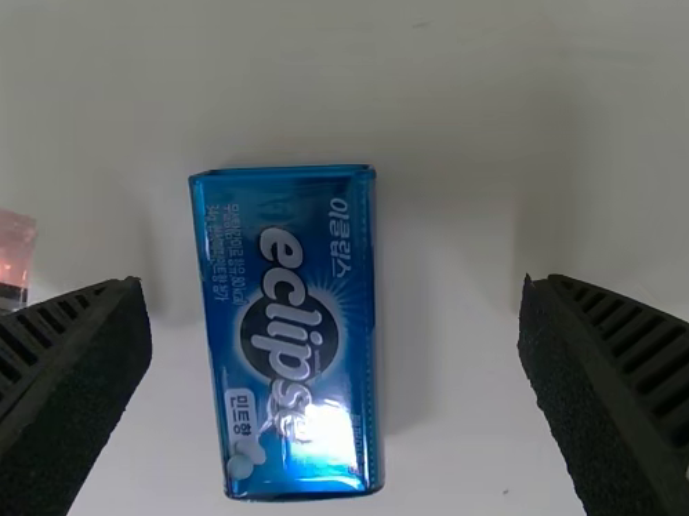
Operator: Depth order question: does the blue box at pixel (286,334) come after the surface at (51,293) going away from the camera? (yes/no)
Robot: No
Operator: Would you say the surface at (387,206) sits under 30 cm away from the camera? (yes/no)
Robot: Yes
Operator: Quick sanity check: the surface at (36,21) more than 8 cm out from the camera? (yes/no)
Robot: Yes
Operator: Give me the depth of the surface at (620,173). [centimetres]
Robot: Roughly 12.9 cm.
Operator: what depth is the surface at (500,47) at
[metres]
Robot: Maybe 0.123 m.
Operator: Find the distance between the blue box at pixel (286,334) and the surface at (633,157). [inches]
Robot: Roughly 3.7 in.
